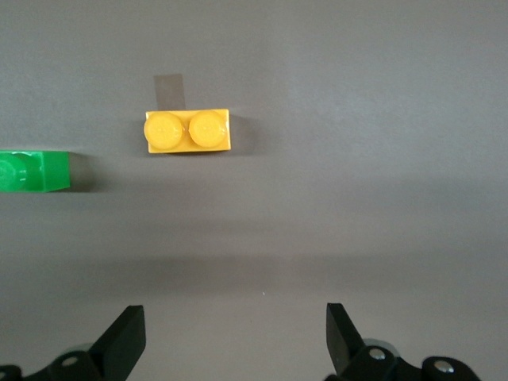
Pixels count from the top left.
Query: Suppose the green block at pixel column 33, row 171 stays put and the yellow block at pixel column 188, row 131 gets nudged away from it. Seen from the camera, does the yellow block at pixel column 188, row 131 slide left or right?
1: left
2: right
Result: 2: right
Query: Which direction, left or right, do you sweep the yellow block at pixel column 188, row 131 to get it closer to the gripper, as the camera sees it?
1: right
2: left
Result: 1: right
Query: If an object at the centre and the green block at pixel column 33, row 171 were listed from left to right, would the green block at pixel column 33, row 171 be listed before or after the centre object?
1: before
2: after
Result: 1: before
